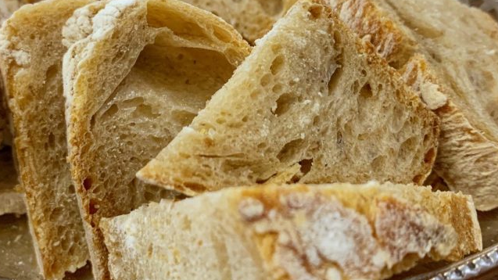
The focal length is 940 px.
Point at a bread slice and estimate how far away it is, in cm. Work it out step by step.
Location: (285, 242)
Edges: (110, 257), (476, 226)
Apparent span = √((476 − 110)² + (257 − 226)²) = 367 px
Real span ≈ 9.2 cm
Depth = focal length × real span ÷ apparent span = 940 × 9.2 ÷ 367 = 23.6 cm
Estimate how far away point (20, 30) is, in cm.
28.1
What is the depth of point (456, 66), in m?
0.30
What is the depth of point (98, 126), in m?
0.27
